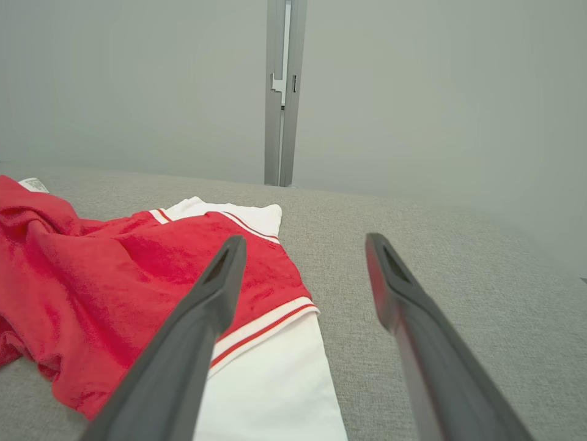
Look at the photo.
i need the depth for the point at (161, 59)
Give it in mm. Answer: 667 mm
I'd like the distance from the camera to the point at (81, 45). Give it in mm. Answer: 662 mm
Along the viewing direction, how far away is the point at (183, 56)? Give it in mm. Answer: 661 mm
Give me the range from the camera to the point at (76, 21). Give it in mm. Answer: 638 mm
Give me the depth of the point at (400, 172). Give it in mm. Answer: 752 mm
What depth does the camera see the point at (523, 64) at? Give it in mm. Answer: 608 mm
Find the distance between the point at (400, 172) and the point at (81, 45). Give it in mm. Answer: 803 mm
